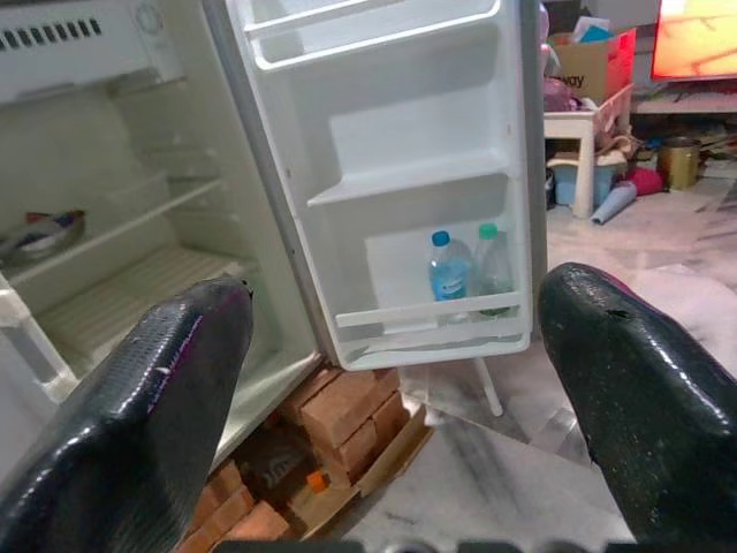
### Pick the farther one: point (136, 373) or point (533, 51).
point (533, 51)

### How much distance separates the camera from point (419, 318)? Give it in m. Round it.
0.87

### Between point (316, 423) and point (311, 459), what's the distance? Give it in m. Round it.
0.17

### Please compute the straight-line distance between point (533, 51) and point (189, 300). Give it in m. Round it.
0.67

